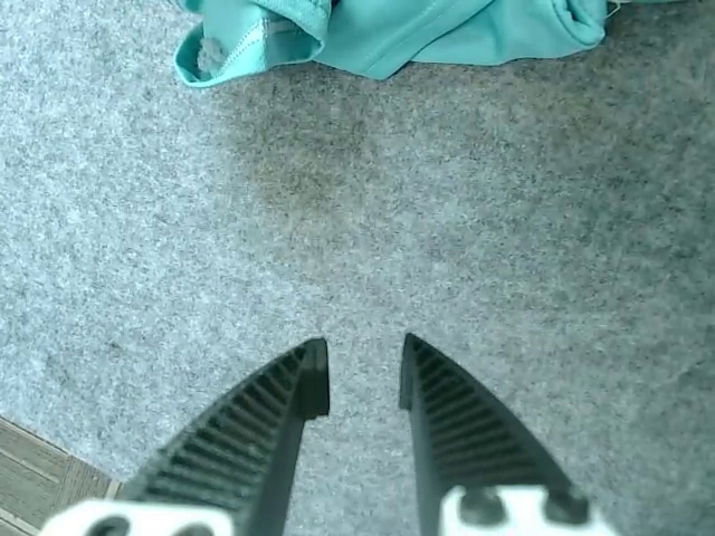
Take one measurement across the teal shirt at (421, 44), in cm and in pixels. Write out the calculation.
Real span: about 17.0 cm
Edges: (180, 44), (598, 44)
Span in pixels = 598 - 180 = 418 px
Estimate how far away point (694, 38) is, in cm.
22.4
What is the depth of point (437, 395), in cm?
10.7
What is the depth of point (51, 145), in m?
0.294
